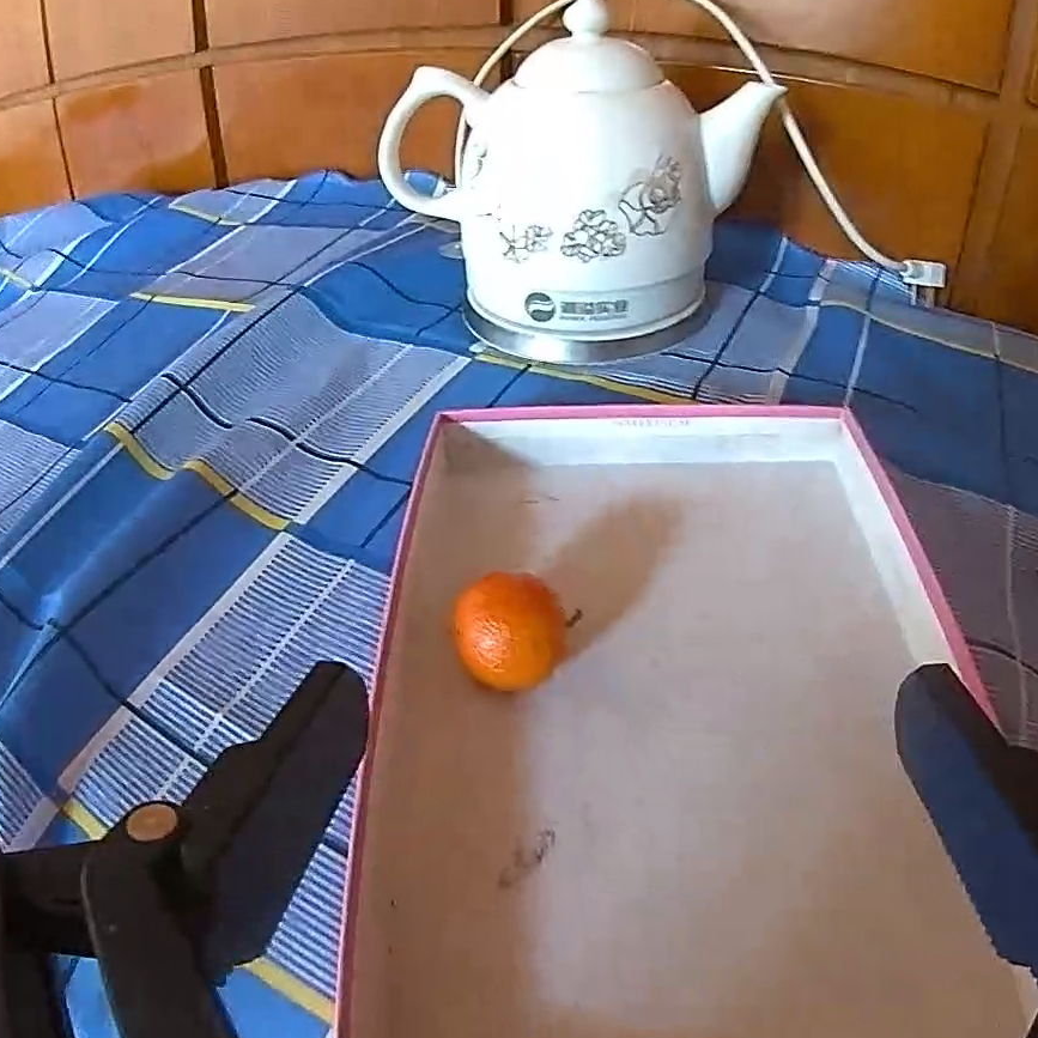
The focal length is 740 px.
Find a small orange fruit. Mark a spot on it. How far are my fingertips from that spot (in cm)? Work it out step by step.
Where the fingertips would meet: at (628, 655), depth ≈ 13.1 cm
Small orange fruit: at (513, 636), depth ≈ 22.6 cm
Forward = object depth − fingertip depth = 22.6 − 13.1 = 9.5 cm
Right of the fingertips ≈ -3.7 cm
Down from the fingertips ≈ 2.0 cm
Straight-line distance = √(forward² + right² + down²) = √(9.5² + (-3.7)² + 2.0²) = 10.4 cm
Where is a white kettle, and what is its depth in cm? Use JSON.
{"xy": [586, 204], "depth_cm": 35.9}
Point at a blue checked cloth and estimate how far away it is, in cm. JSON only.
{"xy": [99, 479], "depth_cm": 29.7}
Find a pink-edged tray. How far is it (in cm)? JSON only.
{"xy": [666, 928], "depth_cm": 17.8}
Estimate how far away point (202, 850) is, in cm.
6.3
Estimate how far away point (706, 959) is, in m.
0.17
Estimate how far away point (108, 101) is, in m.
0.68
